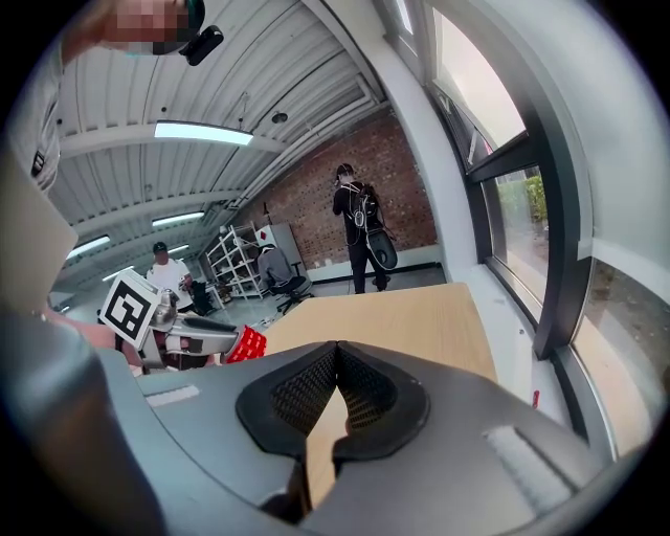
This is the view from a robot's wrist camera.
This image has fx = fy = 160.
Is the gap between the camera and the spot at pixel (401, 137) smaller than 2.9m?
yes
Does the point at (246, 344) fall at a range of less than 0.09m from the camera?
no
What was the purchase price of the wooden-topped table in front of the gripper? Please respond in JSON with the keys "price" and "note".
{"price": null, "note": "The purchase price cannot be determined from the photo."}
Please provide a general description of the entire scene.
The photo shows a wide-angle view of an indoor workspace, with a dark gripper in the foreground above a light wooden surface. Several people are present in the background, near a brick wall, a white shelving rack and office seating. Large dark-framed windows line the right side, and bright strip lights hang beneath a ribbed white ceiling.
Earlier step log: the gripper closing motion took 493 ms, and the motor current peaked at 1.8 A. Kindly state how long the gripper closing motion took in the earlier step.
The gripper closing motion took 493 ms.
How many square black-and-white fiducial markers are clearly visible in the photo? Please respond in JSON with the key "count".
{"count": 1}
What's the range from the camera to the spot at pixel (201, 197)?
~2.76m
Give me the range from the camera to the spot at pixel (253, 244).
~3.84m
